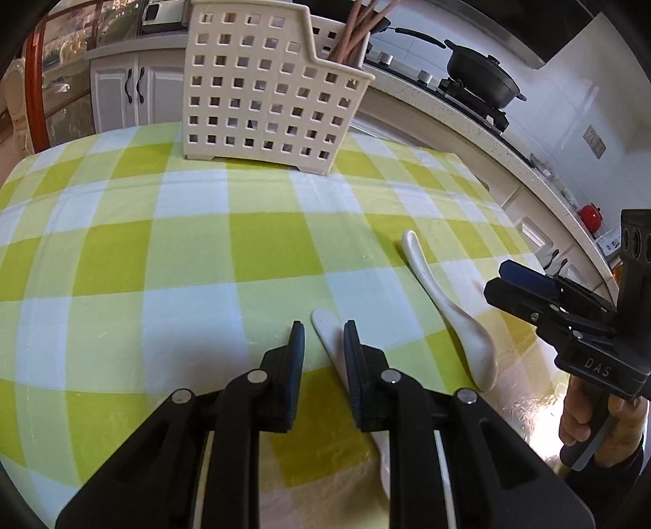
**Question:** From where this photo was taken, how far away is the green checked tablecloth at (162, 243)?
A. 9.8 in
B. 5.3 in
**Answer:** B

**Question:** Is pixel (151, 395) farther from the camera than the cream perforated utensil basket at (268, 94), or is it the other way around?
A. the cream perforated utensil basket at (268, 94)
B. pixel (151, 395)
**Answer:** A

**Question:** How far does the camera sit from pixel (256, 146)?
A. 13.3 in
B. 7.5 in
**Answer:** B

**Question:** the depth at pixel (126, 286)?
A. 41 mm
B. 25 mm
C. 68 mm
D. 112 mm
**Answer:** D

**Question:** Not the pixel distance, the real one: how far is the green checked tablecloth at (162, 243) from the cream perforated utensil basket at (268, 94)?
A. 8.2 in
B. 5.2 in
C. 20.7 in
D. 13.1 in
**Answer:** B

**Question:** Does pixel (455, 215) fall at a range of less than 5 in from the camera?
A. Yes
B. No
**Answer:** B

